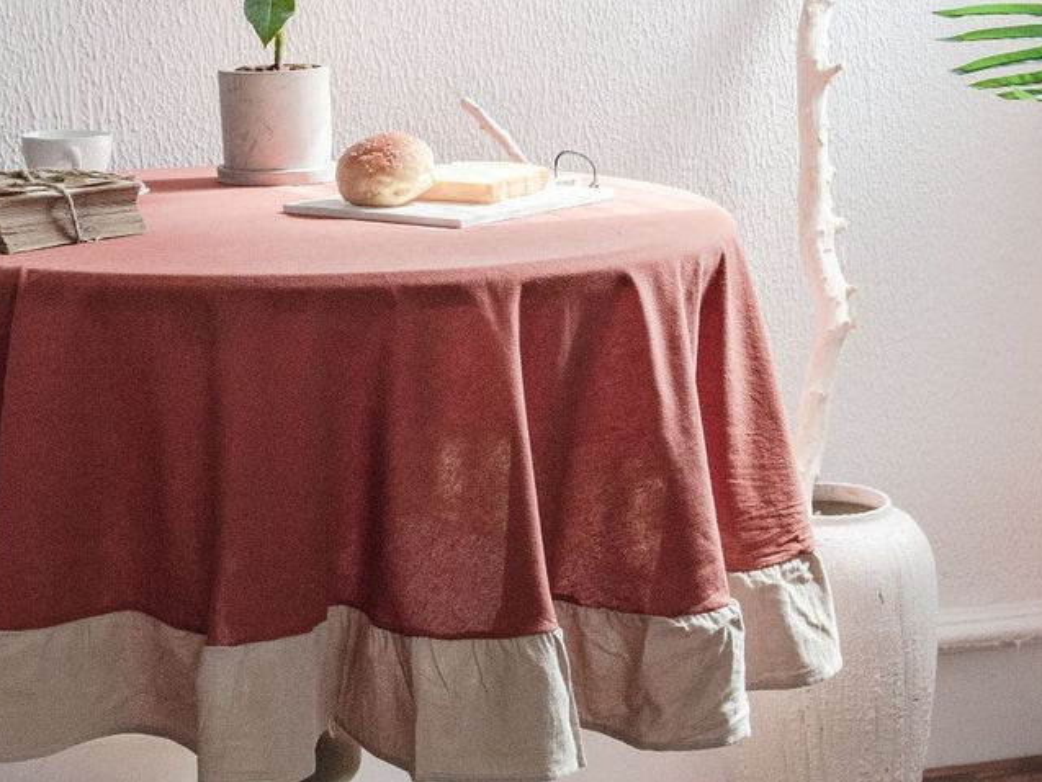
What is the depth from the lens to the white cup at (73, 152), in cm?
259.2
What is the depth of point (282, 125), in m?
2.674
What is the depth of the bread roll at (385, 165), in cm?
243.0
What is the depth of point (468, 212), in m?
2.424
